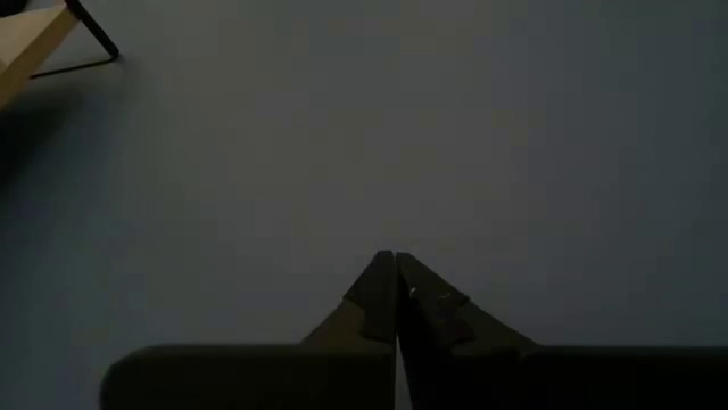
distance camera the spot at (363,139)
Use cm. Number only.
18.6
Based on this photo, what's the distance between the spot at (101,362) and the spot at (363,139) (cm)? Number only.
14.7
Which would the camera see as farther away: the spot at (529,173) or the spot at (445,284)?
spot at (529,173)
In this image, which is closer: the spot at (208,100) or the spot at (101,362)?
spot at (101,362)
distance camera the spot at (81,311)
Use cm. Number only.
16.0
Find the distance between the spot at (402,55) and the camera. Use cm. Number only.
22.1
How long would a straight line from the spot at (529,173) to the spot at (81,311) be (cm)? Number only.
20.3
